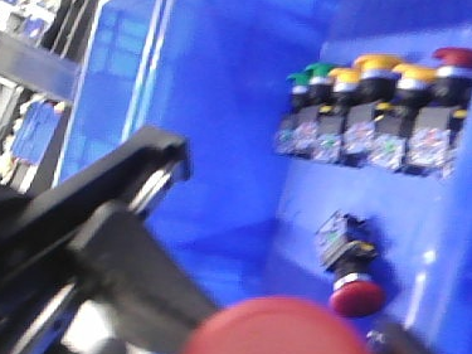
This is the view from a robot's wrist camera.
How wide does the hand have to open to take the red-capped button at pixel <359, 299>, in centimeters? 4 cm
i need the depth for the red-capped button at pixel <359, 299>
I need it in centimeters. 45 cm
